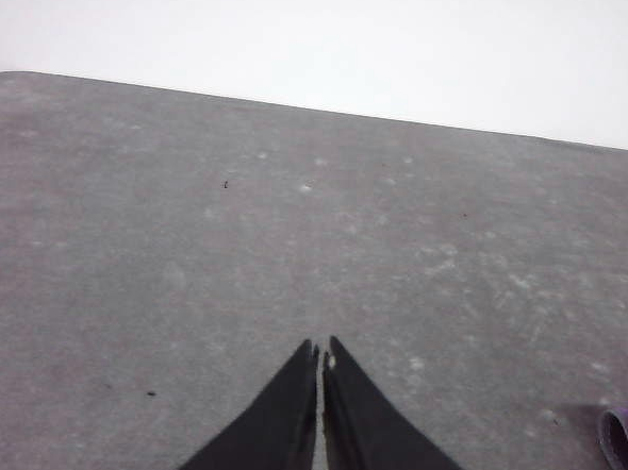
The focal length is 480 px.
What is the distance between the camera and the spot at (613, 364) in inches? Reply in plain English.
Answer: Maybe 12.6 in.
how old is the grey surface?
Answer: Can't tell its age from a photo.
farther from camera: the spot at (435, 204) than the spot at (617, 414)? True or false?
Answer: True.
Give me the depth of the spot at (21, 468). Give it in inches. Reply in plain English.
Answer: 8.2 in, roughly.
Which is the far one, the spot at (627, 448) or the spot at (312, 26)? Reply in plain English.
Answer: The spot at (312, 26) is further.
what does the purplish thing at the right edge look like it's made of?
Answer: It looks like a soft material such as fabric, but only a small part is in view so I can't be certain.
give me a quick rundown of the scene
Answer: A mostly bare, mottled grey surface fills the view, with a plain white area beyond its far edge. Dark gripper fingers reach in from the bottom center, and part of a purplish object shows at the lower right edge. A few small dark specks and pale marks are scattered on the surface.
